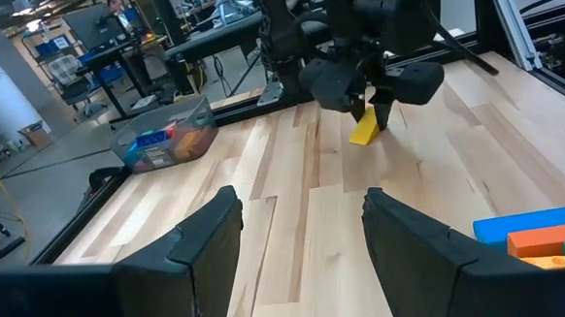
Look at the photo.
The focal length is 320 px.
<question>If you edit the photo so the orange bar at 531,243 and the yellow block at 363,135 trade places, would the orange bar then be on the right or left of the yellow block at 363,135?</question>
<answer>left</answer>
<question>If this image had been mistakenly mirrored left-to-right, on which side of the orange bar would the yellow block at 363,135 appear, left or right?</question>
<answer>right</answer>
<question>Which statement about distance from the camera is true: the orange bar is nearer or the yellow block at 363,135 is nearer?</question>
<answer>the orange bar is nearer</answer>
